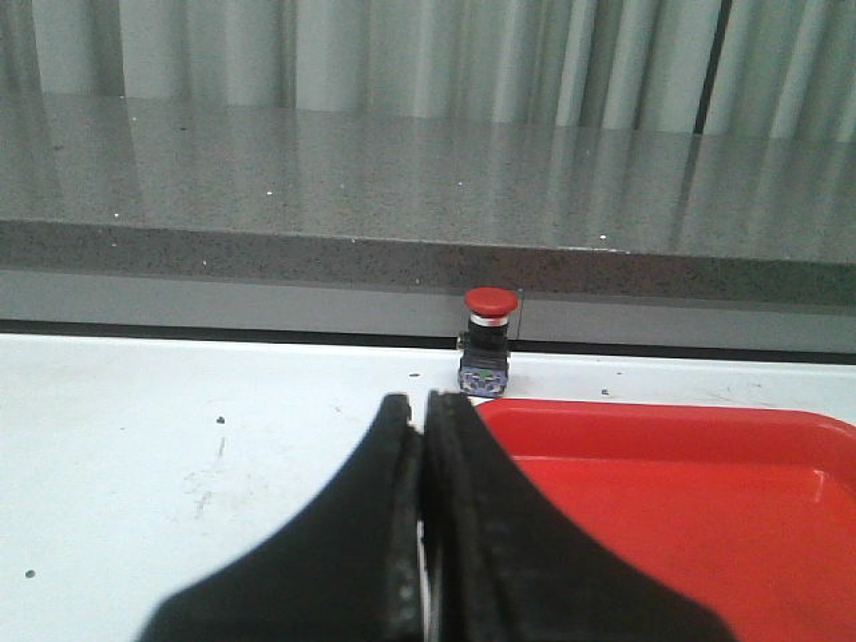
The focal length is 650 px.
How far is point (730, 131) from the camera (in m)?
1.152
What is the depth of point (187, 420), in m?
0.440
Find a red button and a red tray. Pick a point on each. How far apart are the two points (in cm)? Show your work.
Red button: pixel (488, 301), depth ≈ 46.7 cm
Red tray: pixel (726, 502), depth ≈ 39.2 cm
Difference in the image plane ≈ 17.8 cm
Depth difference = 46.7 - 39.2 = 7.5 cm
Distance = √(difference in the image plane² + depth difference²) = √(17.8² + 7.5²) = 19.3 cm
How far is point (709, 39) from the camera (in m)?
1.074
